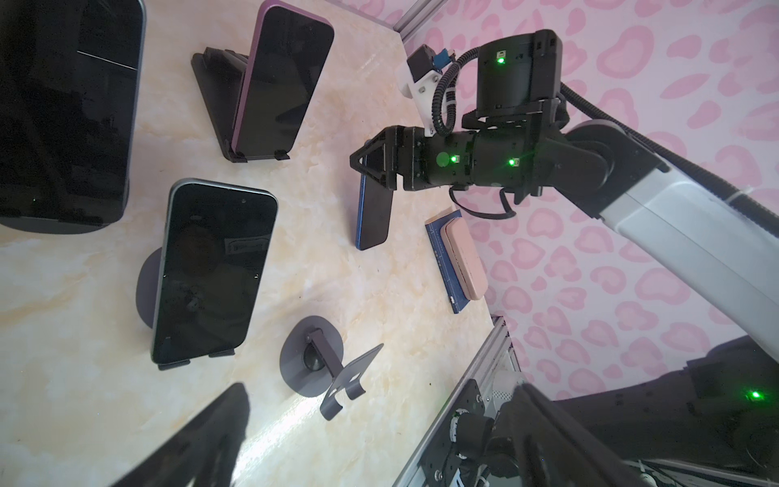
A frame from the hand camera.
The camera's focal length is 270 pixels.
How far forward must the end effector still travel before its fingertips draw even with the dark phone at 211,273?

11.8 centimetres

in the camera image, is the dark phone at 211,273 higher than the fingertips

Yes

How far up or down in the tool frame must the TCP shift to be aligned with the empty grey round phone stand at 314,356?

Down by 17.2 centimetres

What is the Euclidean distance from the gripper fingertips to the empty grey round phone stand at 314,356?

25.7 centimetres

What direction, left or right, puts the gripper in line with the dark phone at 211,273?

Left

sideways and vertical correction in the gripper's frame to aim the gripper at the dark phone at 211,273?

Left by 12.7 centimetres, then down by 2.5 centimetres

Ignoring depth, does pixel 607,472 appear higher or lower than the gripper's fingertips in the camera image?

Lower

